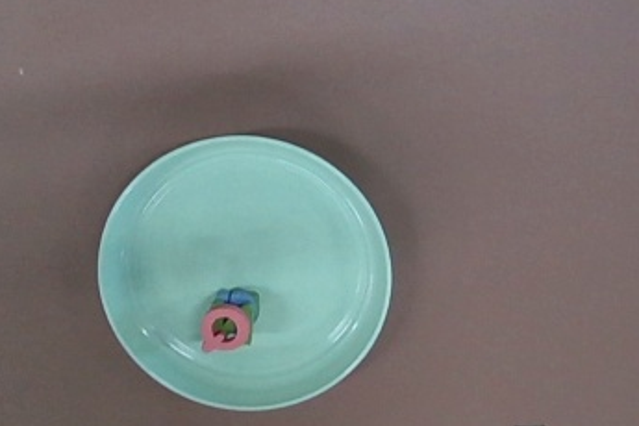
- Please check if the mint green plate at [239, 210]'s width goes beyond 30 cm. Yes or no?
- No.
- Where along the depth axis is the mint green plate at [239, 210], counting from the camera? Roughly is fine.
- Approx. 49 cm.
